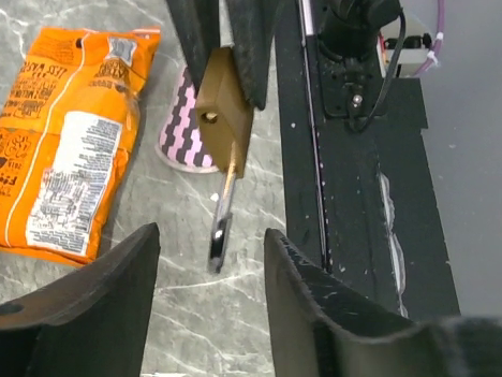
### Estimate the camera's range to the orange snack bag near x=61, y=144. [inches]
17.1 inches

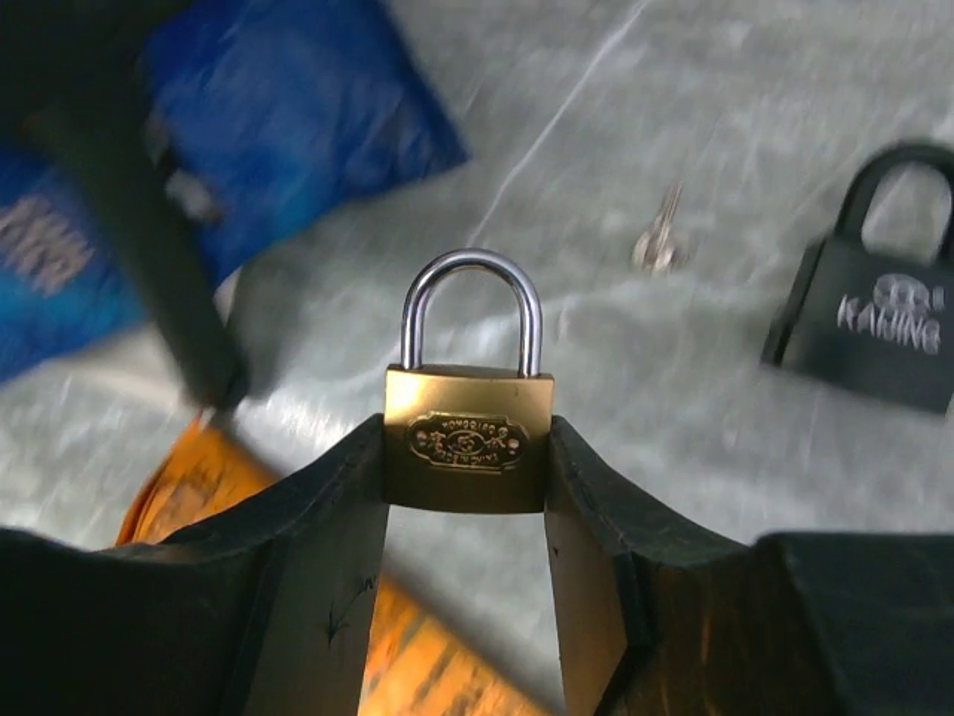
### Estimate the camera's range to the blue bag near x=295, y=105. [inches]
7.9 inches

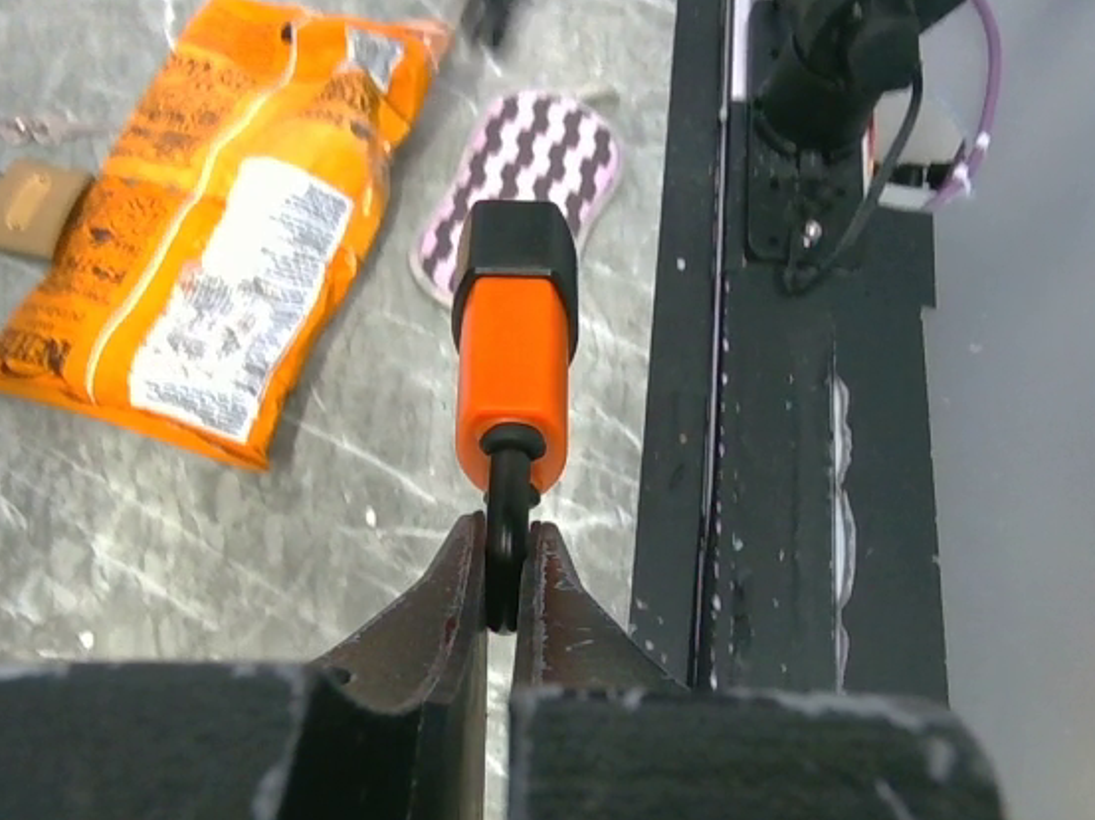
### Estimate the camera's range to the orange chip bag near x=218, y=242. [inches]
15.6 inches

